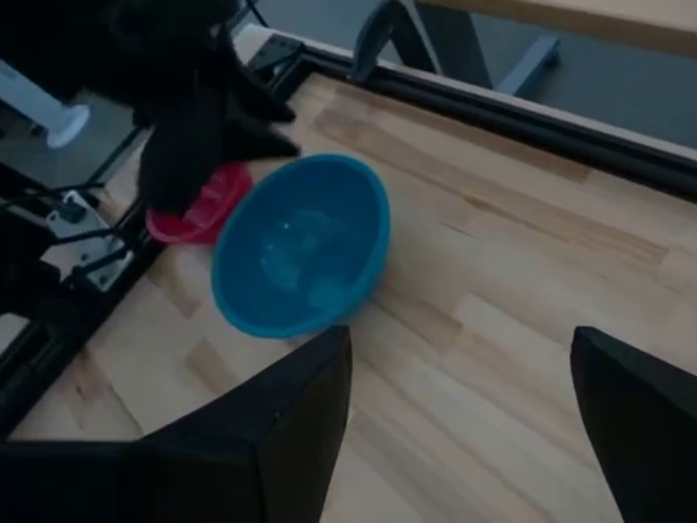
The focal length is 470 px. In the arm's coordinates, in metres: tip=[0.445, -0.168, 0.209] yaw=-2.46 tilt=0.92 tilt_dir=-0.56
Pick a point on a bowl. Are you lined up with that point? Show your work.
Bowl: pixel (302, 241)
Spot straight below the gripper: (567, 449)
Gap right in the image ≈ -0.184 m
Gap up in the image ≈ 0.165 m
Image right, in the arm's axes = (cos(yaw), sin(yaw)) = (cos(-2.46), sin(-2.46)) = (-0.777, -0.630)
Image up, in the arm's axes = (-sin(yaw), cos(yaw)) = (0.630, -0.777)
Move = gap right × image right + gap up × image up = -0.184 × (-0.777, -0.630) + 0.165 × (0.630, -0.777) = (0.247, -0.012) m
New position = tip + move = (0.445, -0.168) + (0.247, -0.012) = (0.692, -0.180) m
Distance to move = √(0.247² + (-0.012)²) = 0.247 m
Lined up (within 0.02 m)? 0.247 ≥ 0.02, so no
